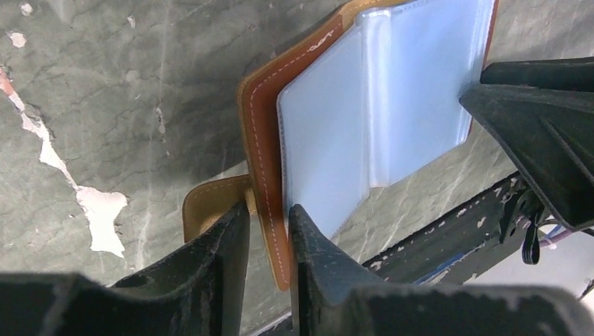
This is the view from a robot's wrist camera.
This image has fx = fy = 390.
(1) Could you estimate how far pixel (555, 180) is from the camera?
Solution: roughly 18.5 cm
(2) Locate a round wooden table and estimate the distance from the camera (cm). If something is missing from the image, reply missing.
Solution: missing
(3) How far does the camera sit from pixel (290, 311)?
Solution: roughly 25.1 cm
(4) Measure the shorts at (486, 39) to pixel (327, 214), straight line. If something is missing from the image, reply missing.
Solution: missing
